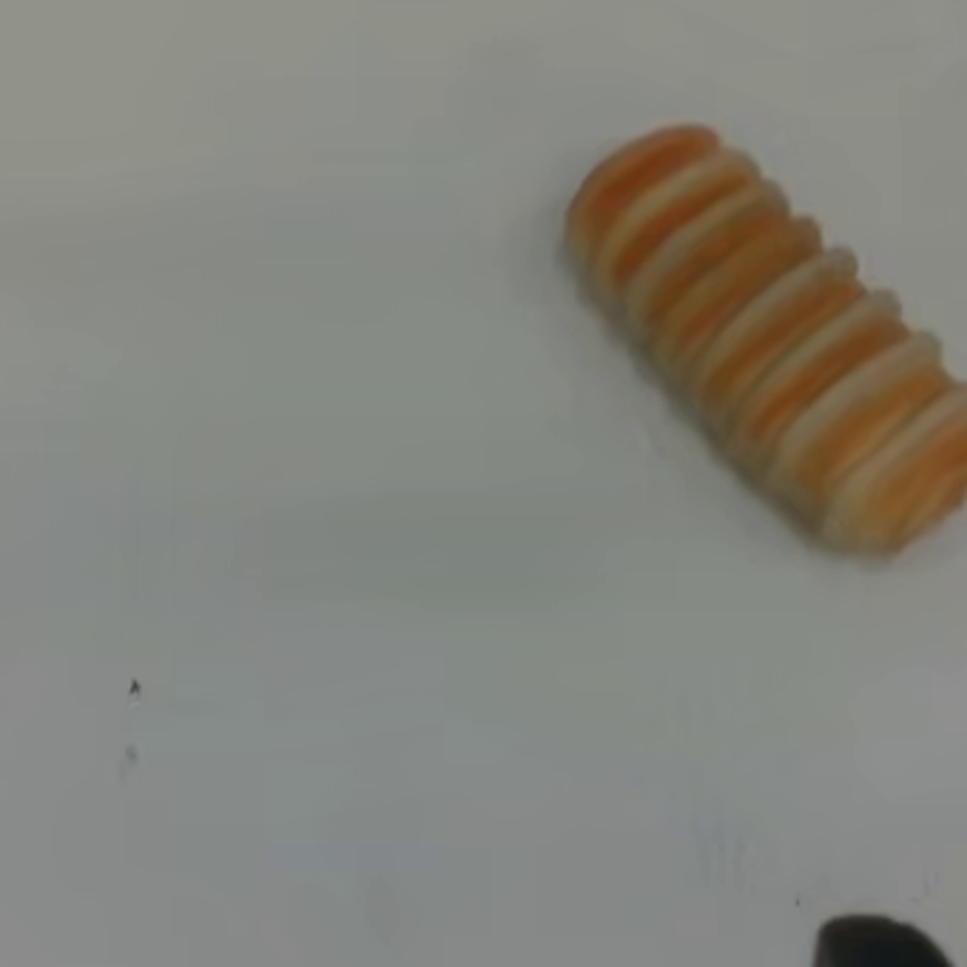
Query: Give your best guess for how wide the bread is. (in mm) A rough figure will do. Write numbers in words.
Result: Sixty-three millimetres.
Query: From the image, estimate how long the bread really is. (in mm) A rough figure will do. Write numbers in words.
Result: One hundred forty-five millimetres.
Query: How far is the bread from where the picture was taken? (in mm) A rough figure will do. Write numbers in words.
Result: Four hundred eighty-eight millimetres.
